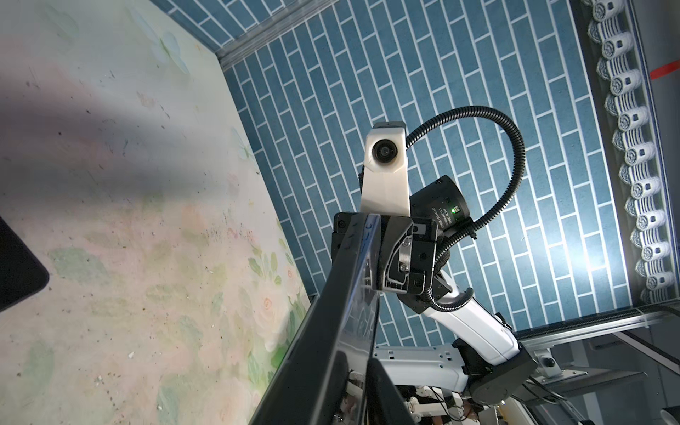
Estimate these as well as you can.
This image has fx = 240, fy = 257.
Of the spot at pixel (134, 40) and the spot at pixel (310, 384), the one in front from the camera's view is the spot at pixel (310, 384).
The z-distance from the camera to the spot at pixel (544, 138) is 59.1 centimeters.
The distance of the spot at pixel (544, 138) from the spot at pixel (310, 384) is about 80.1 centimeters.
